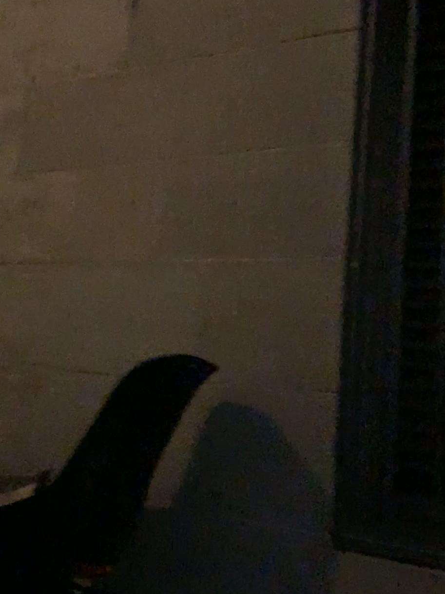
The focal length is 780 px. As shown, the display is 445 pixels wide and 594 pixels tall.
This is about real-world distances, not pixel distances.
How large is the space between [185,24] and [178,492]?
3.95 ft

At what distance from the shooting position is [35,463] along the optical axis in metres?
2.18

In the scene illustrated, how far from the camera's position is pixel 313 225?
1780mm

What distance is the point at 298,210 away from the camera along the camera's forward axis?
180cm

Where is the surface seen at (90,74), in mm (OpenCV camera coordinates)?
(-379, -636, 2244)

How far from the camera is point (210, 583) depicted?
5.95ft

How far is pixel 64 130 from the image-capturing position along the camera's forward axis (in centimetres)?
228

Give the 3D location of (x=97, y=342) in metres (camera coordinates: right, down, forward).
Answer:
(-0.33, 0.12, 2.11)

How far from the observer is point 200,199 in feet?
6.45

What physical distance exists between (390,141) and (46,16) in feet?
3.82

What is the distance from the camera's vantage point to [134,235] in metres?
2.08

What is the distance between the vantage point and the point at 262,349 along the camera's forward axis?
181cm

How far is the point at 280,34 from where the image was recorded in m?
1.89

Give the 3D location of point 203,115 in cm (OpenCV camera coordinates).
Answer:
(-5, -47, 199)
